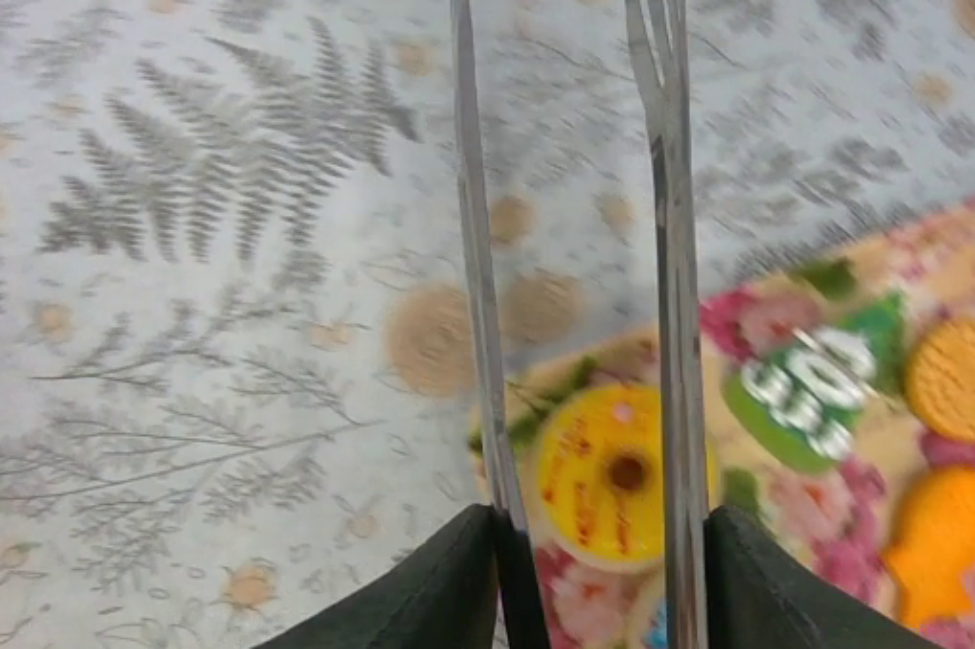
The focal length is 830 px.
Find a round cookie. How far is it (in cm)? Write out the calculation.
Pixel: (966, 366)
Opposite edges: (969, 320), (969, 441)
Span in pixels = 441 - 320 = 121 px
Actual span ≈ 4.7 cm
Depth = focal length · actual span / span in pixels = 830 · 4.7 / 121 = 32.2 cm
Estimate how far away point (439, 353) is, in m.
0.33
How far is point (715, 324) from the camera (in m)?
0.33
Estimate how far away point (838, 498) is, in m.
0.32
